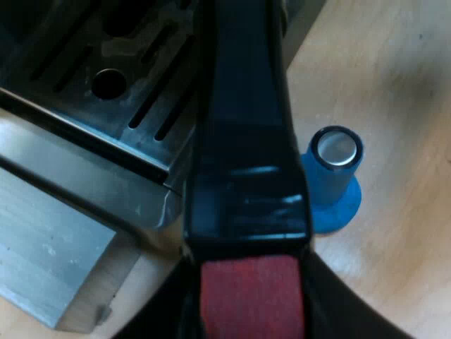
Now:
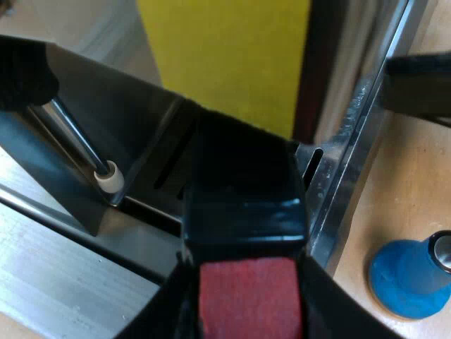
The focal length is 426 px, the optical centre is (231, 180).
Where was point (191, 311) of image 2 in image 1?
on the gripper
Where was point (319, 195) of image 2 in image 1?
hidden
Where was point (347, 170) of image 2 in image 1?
hidden
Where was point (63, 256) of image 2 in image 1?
out of view
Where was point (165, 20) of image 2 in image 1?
out of view
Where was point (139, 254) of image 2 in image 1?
[7, 149]
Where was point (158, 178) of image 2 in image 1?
[37, 70]
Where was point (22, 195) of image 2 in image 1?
out of view
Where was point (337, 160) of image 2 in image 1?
hidden
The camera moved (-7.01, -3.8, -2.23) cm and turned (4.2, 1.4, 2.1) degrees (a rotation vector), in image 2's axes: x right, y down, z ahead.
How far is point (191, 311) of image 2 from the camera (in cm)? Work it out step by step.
In image 1: it moves with the camera, so can't triangulate
Depth by eye ≈ 9.8 cm
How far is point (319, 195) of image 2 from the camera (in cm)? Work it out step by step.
In image 1: hidden, so can't triangulate
Depth by eye ≈ 25.4 cm
